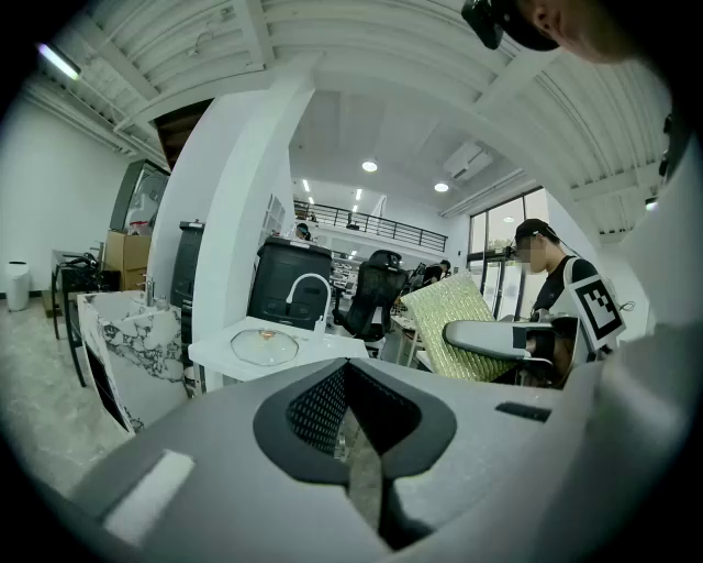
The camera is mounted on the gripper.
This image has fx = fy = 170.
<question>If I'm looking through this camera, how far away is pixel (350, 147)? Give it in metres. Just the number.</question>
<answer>5.09</answer>
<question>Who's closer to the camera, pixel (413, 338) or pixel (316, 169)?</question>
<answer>pixel (413, 338)</answer>
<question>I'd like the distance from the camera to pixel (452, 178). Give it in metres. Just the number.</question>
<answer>5.32</answer>
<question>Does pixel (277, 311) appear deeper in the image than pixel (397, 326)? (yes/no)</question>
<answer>no</answer>
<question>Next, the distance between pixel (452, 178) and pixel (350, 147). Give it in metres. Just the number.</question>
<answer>4.05</answer>
